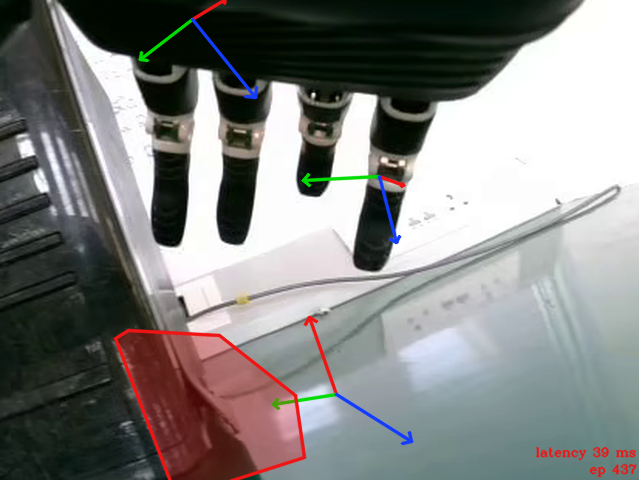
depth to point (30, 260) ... 222 millimetres.
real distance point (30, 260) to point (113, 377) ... 61 millimetres.
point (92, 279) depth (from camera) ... 228 millimetres.
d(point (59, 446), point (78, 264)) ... 79 millimetres.
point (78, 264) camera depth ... 227 millimetres.
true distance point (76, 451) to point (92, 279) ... 74 millimetres.
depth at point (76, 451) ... 216 millimetres.
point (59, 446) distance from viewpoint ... 215 millimetres.
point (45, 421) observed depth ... 215 millimetres.
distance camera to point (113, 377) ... 225 millimetres.
